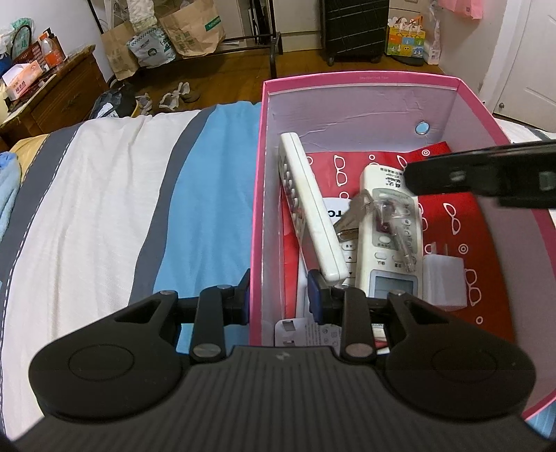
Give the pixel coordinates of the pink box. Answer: [361, 77]
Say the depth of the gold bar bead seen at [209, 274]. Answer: I can't answer that: there isn't a gold bar bead in the photo.
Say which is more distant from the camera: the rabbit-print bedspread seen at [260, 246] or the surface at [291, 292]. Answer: I can't find the rabbit-print bedspread in this picture.
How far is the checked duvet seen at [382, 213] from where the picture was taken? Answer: There isn't a checked duvet in this view.
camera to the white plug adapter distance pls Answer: 0.164 metres
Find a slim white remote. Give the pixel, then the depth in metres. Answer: [309, 205], 0.159 metres
